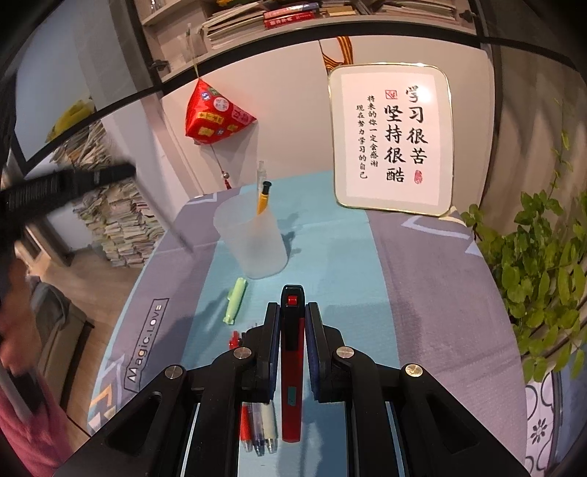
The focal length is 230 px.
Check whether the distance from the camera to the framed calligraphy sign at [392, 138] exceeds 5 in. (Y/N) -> Y
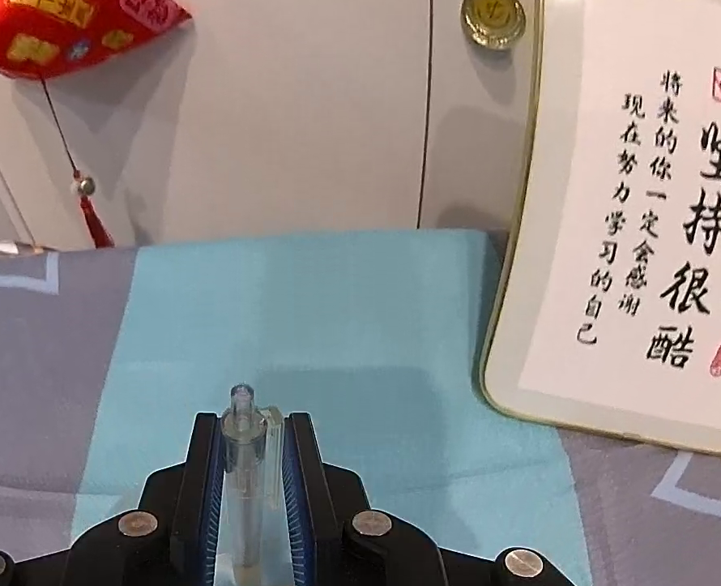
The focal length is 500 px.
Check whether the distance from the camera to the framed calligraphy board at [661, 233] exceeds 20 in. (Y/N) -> N
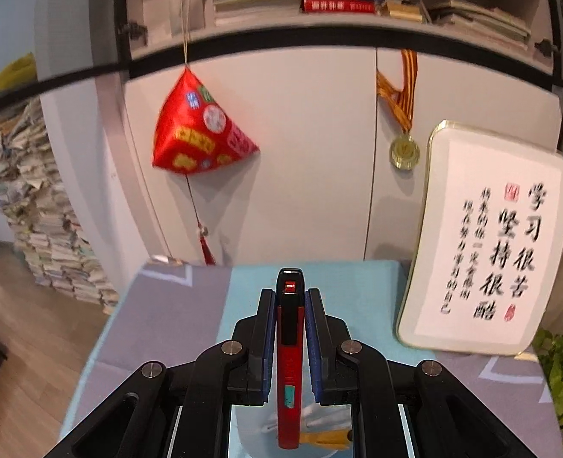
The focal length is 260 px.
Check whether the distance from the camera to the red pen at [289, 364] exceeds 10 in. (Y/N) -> N
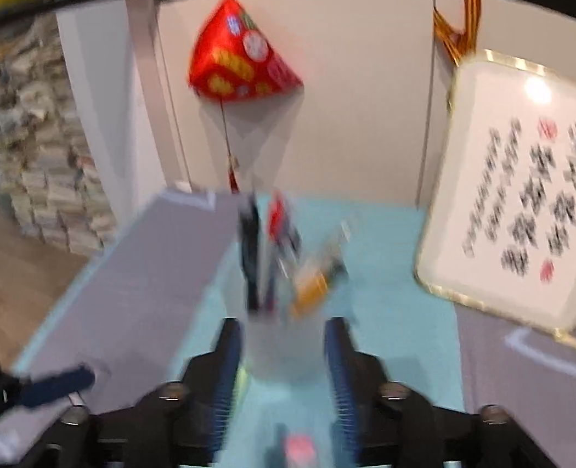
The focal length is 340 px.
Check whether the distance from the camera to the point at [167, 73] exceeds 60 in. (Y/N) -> N
